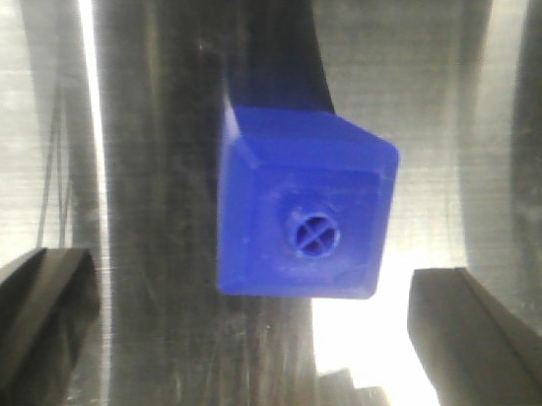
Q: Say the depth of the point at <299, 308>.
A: Somewhere near 21.8 cm.
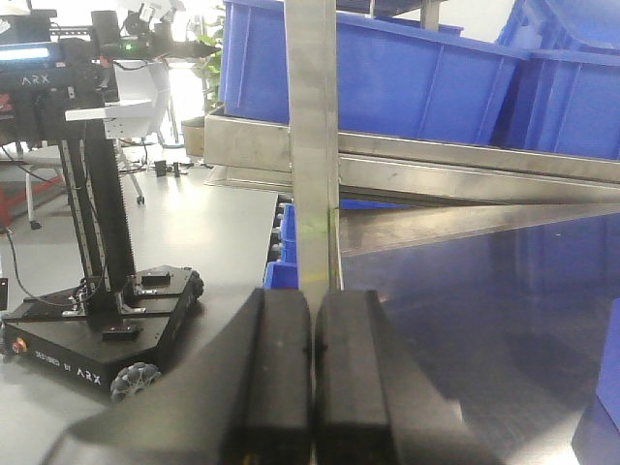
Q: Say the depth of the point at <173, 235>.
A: Somewhere near 260.4 cm.
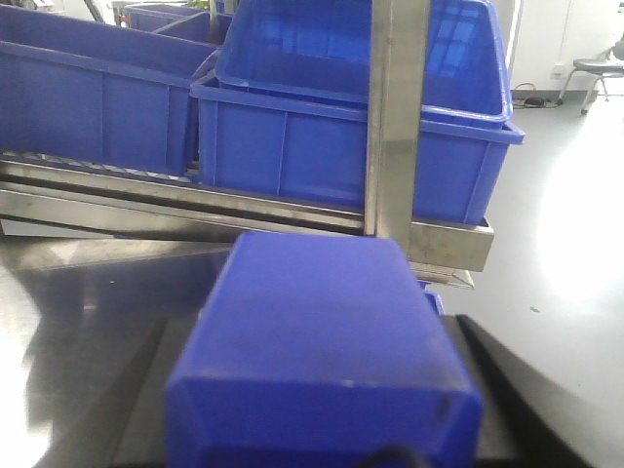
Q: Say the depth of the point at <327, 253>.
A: Somewhere near 10.8 cm.
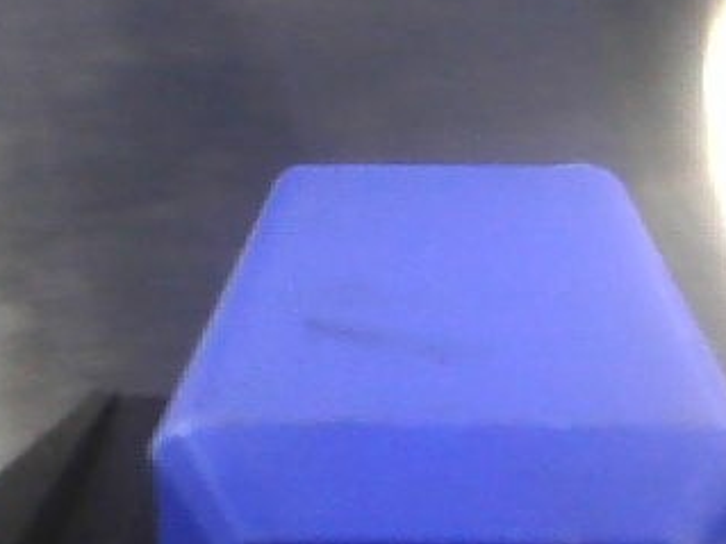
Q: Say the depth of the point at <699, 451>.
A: Somewhere near 7.8 cm.
